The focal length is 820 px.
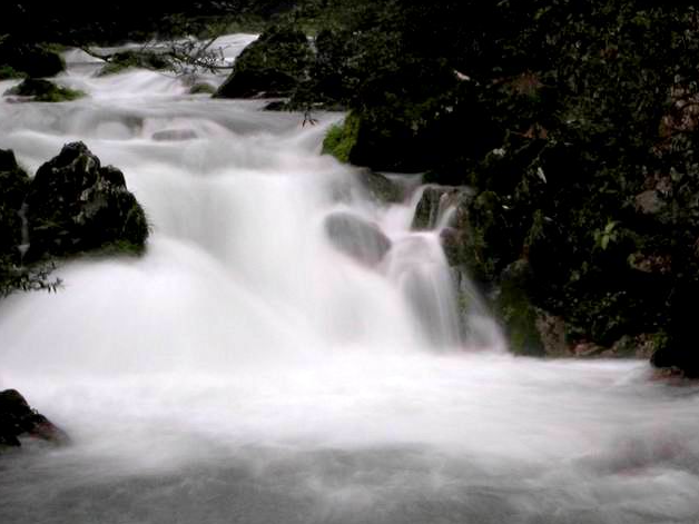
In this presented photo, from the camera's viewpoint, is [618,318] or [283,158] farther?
[283,158]

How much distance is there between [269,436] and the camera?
18.9ft

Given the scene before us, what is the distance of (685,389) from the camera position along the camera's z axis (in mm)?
7130

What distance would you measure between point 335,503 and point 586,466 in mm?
1622

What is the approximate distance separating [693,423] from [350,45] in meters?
7.94

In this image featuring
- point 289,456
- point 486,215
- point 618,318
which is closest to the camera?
point 289,456

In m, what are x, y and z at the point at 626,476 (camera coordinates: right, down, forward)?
(1.58, 1.23, 4.75)

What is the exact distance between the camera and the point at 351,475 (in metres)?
4.83

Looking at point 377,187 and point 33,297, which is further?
point 377,187

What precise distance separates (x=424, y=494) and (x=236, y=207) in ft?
23.6

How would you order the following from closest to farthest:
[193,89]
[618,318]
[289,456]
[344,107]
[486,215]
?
[289,456], [618,318], [486,215], [344,107], [193,89]

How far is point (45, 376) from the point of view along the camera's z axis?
24.9ft

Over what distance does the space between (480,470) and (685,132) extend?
8.42 feet

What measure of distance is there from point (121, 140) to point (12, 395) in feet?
27.3

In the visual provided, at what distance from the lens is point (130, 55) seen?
23.1 ft

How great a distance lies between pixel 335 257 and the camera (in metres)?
10.5

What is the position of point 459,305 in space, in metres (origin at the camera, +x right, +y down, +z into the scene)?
(1.30, 0.52, 9.77)

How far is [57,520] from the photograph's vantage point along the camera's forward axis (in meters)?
4.04

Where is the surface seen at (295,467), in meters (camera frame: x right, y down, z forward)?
(-0.33, 1.26, 5.00)

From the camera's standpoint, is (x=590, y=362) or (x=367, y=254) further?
(x=367, y=254)

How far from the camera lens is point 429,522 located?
4061mm

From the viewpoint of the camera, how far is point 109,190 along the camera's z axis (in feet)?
30.9

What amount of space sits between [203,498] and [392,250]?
6356 millimetres
